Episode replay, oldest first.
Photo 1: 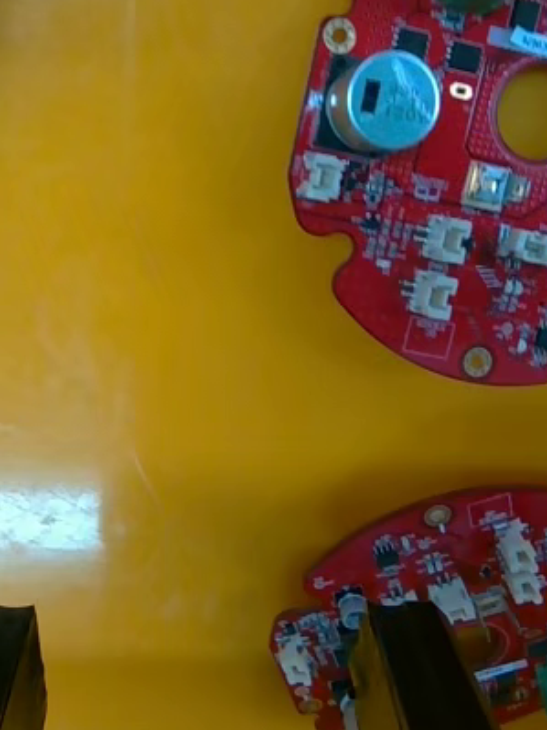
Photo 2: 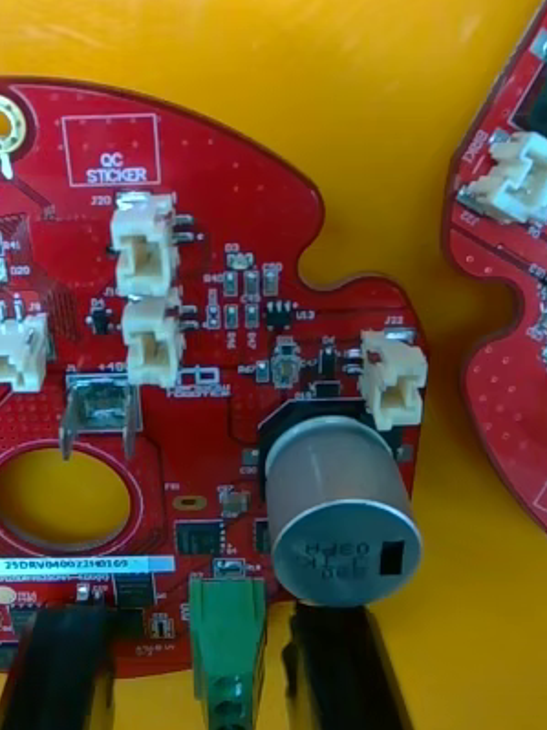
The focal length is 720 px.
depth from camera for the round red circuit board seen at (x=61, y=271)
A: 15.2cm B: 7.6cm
B
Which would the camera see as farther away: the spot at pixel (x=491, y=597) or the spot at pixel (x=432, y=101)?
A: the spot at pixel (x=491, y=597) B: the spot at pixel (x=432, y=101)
A
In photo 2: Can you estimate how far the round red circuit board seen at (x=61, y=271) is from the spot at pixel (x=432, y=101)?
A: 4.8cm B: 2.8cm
A
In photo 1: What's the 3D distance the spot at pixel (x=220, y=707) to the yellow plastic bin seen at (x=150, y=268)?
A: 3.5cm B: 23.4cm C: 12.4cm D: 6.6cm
C
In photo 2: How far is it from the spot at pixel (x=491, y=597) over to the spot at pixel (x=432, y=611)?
0.9cm
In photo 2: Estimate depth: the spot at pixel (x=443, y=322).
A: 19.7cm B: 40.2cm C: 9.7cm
C
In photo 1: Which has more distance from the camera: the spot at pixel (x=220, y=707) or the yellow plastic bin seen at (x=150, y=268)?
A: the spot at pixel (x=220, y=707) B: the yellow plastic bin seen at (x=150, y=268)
A
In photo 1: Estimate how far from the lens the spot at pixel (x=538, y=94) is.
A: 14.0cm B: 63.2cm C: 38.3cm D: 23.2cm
A
